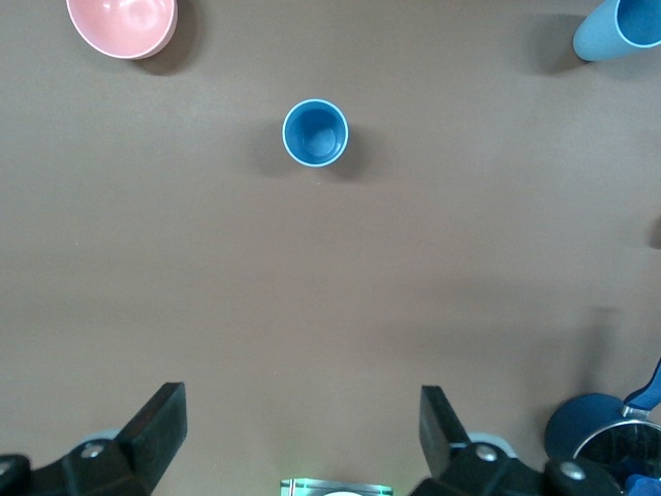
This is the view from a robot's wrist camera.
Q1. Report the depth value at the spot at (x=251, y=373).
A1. 25.9 inches

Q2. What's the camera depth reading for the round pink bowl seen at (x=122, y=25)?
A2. 21.1 inches

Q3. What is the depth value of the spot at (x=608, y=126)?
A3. 22.5 inches

